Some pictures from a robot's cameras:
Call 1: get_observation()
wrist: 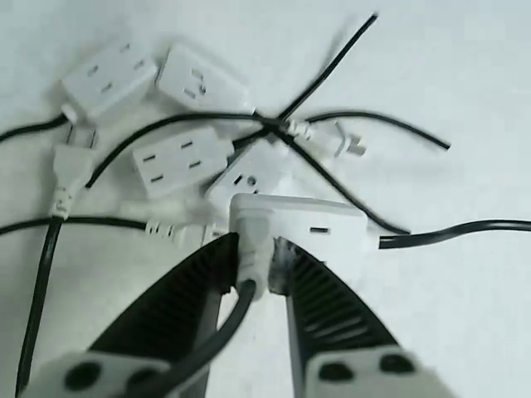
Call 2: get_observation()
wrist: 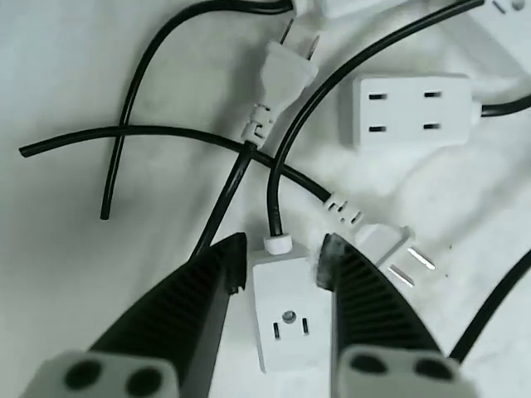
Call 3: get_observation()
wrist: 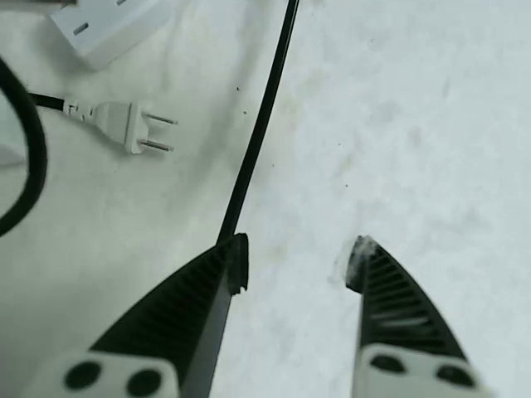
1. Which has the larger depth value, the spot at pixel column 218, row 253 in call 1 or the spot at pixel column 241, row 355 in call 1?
spot at pixel column 241, row 355 in call 1
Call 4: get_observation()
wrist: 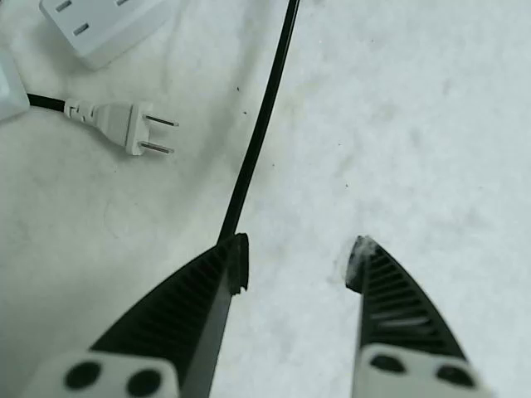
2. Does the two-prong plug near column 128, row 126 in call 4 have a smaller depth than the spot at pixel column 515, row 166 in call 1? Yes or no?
Yes
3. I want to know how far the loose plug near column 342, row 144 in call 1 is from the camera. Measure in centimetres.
25.0
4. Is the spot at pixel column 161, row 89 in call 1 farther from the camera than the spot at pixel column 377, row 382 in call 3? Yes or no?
Yes
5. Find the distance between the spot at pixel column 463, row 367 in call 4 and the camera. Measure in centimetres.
7.4
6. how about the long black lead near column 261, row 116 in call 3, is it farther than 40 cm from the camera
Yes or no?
No
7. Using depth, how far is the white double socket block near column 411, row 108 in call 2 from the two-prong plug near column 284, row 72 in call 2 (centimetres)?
5.3
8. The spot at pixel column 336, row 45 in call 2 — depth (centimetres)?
16.6
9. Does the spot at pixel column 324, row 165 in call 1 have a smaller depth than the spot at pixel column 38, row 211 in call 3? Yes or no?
No
